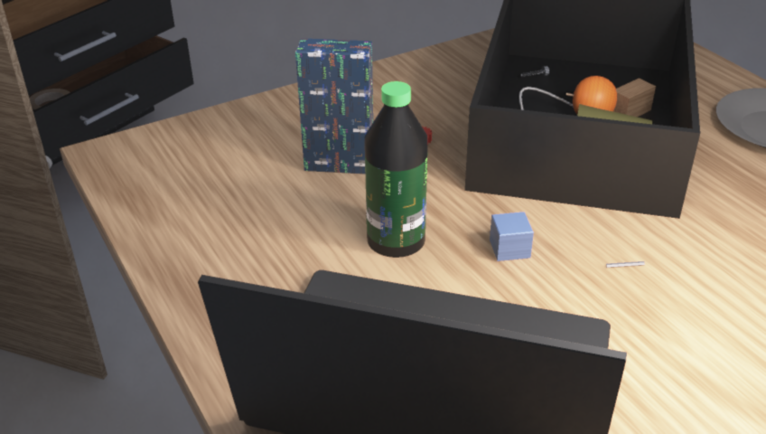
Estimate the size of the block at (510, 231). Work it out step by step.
Actual size ≈ 5.1 cm
Edges: (509, 214), (513, 259)
Size in the image = √((513 − 509)² + (259 − 214)²) = 45 px
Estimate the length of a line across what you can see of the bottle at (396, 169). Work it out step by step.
Actual size ≈ 6.6 cm
Edges: (365, 169), (426, 169)
Size in the image = 426 − 365 = 61 px
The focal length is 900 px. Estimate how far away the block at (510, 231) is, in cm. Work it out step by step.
Depth = focal length × actual size / size in the image = 900 × 5.1 / 45 = 102.0 cm
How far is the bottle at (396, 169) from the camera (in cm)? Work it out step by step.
Depth = focal length × actual size / size in the image = 900 × 6.6 / 61 = 97.4 cm
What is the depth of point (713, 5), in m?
3.249
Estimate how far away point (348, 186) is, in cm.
113.3
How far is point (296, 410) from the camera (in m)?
0.785
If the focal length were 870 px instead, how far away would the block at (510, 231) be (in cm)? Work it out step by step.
Depth = focal length × actual size / size in the image = 870 × 5.1 / 45 = 98.6 cm
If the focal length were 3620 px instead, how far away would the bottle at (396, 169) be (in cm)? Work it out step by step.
Depth = focal length × actual size / size in the image = 3620 × 6.6 / 61 = 391.7 cm
